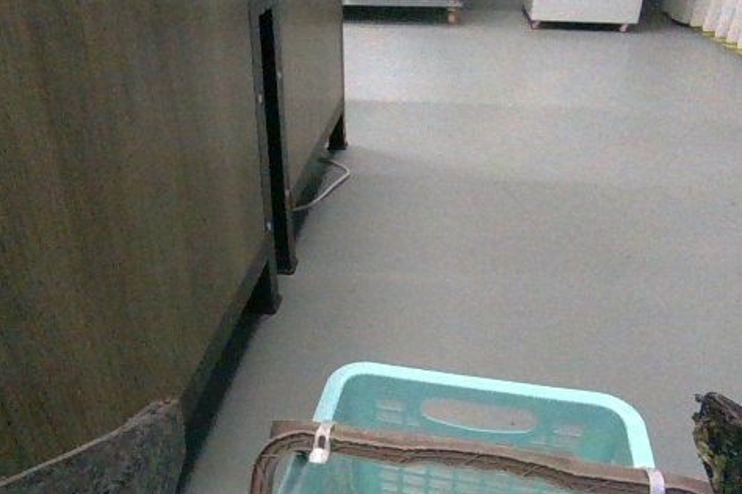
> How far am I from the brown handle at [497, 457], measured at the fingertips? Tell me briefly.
Around 11.2 inches, I'd say.
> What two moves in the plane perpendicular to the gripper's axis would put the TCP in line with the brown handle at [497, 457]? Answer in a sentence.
Shift 2.6 inches to the right and 7.9 inches down.
